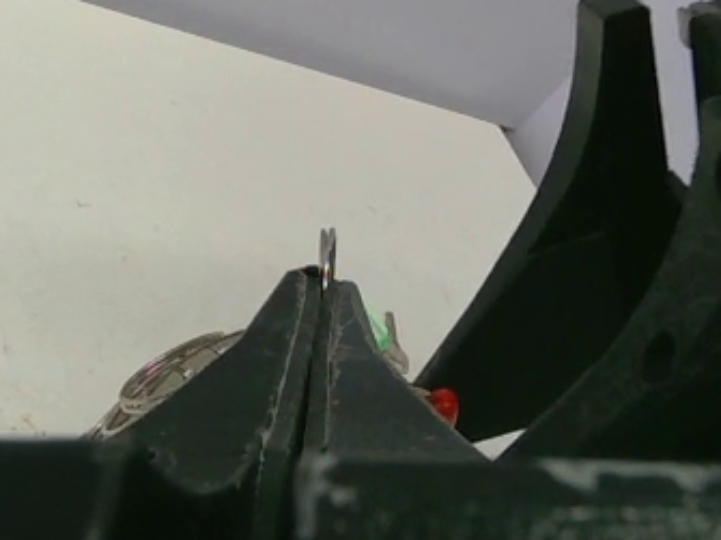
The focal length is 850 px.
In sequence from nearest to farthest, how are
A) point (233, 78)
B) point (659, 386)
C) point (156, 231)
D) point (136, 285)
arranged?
point (659, 386) < point (136, 285) < point (156, 231) < point (233, 78)

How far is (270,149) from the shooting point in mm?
655

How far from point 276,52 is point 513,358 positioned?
1.999 ft

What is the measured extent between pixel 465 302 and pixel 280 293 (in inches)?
22.23

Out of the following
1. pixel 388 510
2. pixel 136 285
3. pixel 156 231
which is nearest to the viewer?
pixel 388 510

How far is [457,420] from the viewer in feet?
0.714

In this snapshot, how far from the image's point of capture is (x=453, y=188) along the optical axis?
2.616ft

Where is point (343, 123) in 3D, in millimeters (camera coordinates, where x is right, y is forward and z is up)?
(-15, 748, 131)

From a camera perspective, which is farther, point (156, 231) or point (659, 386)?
point (156, 231)

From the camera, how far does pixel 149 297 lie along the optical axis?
493mm

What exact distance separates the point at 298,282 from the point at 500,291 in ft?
0.249

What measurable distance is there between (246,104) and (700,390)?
57.3 centimetres

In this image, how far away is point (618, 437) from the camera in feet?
0.487

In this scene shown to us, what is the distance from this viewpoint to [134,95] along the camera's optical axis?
595 mm

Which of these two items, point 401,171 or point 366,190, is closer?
point 366,190

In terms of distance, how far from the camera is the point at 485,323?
205mm

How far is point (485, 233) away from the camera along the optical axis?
2.566 ft

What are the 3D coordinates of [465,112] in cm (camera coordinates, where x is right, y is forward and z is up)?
(11.8, 93.9, 17.6)

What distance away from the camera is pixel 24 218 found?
472mm

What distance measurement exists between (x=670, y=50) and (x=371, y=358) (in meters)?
0.850

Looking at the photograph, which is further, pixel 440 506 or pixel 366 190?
pixel 366 190

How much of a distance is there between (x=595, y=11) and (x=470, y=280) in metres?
0.542

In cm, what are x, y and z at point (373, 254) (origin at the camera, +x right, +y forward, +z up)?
(1.0, 65.4, 1.2)
